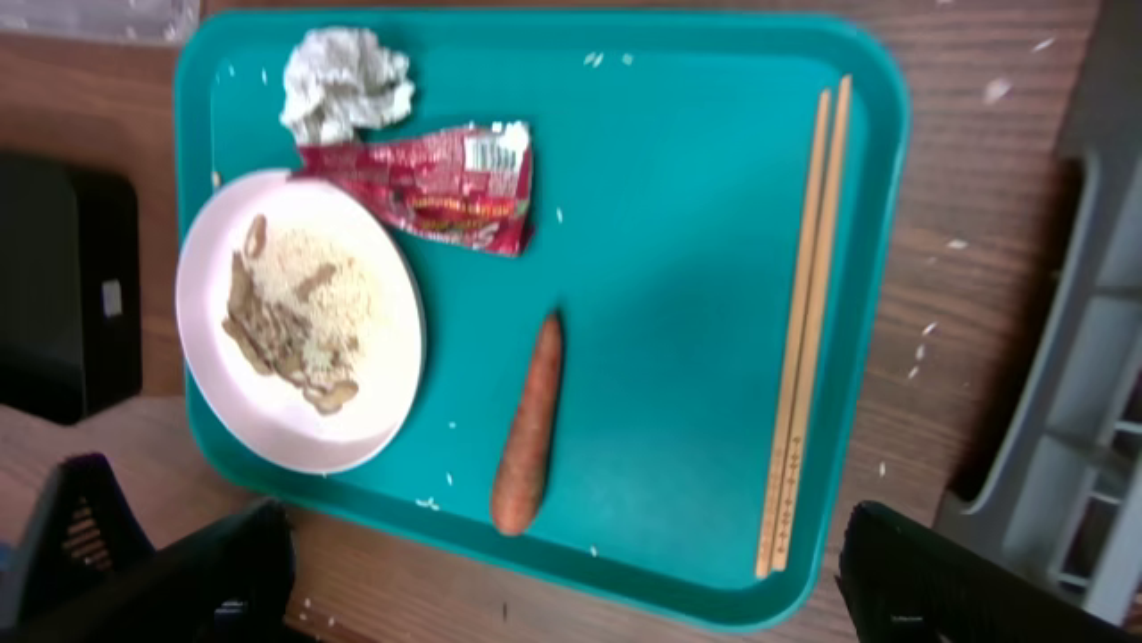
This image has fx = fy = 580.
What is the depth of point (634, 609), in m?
0.334
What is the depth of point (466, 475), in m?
0.352
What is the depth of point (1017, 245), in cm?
24.7
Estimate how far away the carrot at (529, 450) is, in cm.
32.8
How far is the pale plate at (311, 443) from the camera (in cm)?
35.5
